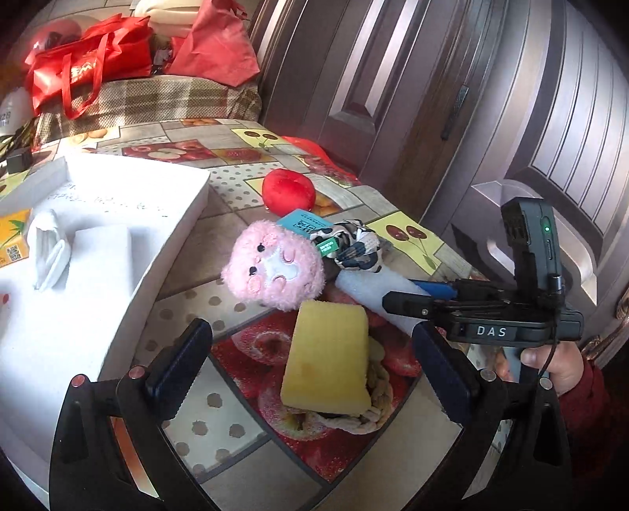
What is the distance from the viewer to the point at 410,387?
16.2cm

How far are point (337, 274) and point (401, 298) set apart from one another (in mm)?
61

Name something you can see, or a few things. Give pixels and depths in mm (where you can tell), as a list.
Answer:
- red plush [289, 191]: 261 mm
- pink plush [274, 271]: 162 mm
- rope knot [377, 397]
- white tray [177, 235]: 171 mm
- plaid-covered bench [157, 98]: 468 mm
- yellow sponge [328, 358]: 118 mm

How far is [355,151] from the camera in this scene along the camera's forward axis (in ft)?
2.403

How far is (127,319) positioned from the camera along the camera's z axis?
0.341ft

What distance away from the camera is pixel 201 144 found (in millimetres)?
400

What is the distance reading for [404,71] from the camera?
51.7 centimetres

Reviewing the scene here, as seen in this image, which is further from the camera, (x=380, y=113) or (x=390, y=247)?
(x=380, y=113)

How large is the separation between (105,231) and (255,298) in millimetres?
143

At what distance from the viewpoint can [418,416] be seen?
0.142m

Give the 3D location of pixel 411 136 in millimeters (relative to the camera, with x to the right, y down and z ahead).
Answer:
(228, -275, 470)

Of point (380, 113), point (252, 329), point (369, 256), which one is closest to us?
point (252, 329)

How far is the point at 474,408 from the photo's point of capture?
0.173 feet

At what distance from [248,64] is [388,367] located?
0.793 metres

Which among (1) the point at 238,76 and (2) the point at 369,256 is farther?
(1) the point at 238,76

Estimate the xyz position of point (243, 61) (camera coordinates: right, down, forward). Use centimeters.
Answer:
(-20.0, -57.7, 51.7)

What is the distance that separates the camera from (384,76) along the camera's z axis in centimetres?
57.3

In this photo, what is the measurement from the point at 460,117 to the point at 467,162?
0.152 meters
